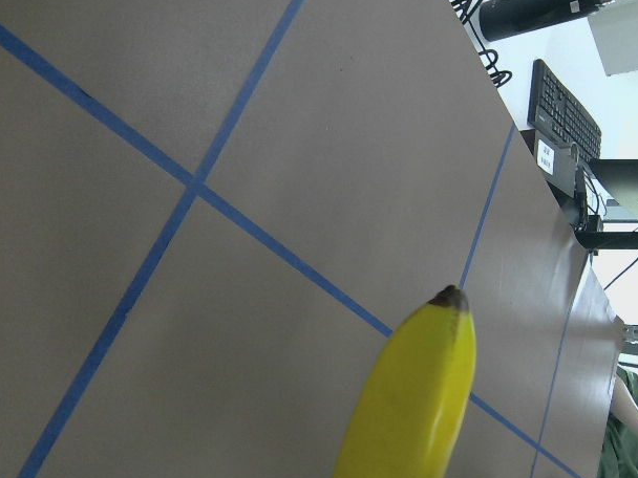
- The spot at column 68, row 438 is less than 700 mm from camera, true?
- Yes
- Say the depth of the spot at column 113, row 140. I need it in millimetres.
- It's roughly 316 mm from the lens.
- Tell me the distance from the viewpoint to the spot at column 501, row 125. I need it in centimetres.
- That's 70.6 cm.
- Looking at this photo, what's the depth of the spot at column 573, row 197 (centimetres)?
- Approximately 105.5 cm.
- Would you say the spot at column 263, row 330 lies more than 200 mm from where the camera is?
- Yes
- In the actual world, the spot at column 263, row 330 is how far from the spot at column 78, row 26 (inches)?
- Somewhere around 10.1 in.
